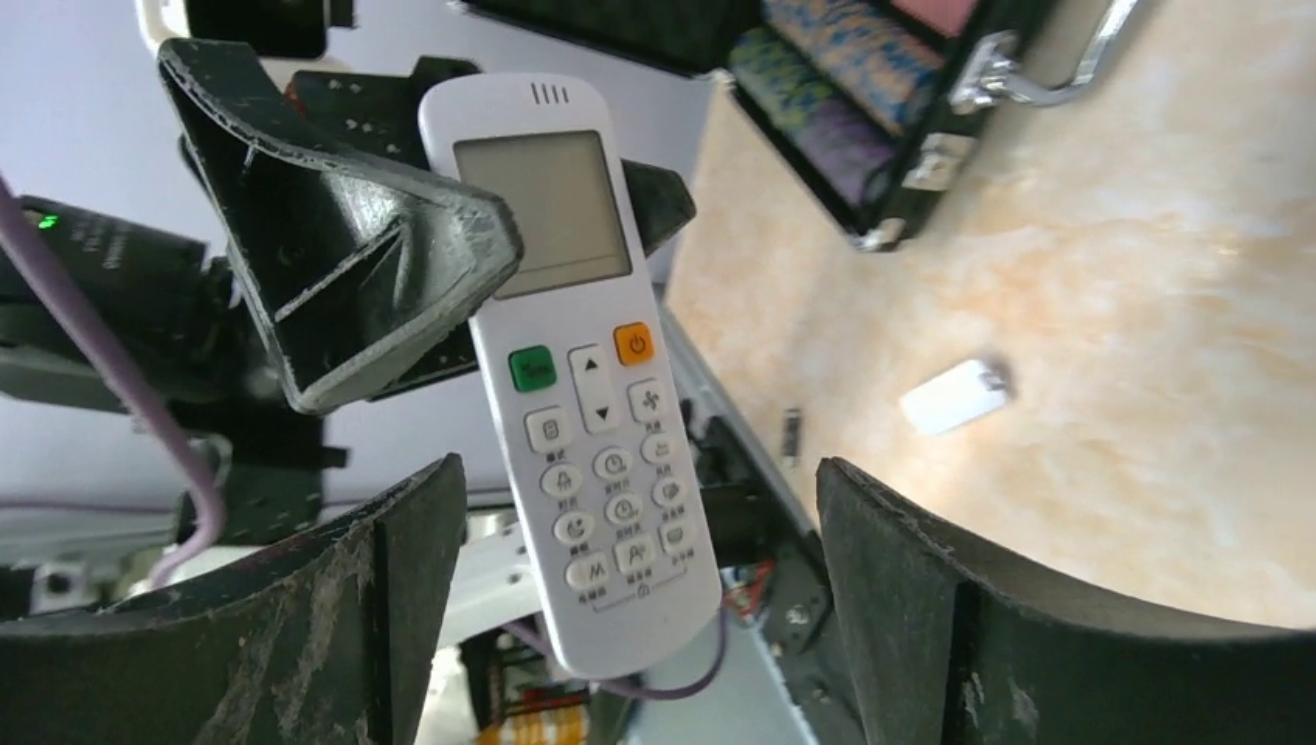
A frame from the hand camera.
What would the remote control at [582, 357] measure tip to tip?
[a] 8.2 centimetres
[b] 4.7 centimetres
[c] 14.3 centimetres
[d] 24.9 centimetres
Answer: c
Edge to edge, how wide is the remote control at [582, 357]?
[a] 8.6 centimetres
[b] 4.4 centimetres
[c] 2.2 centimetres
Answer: b
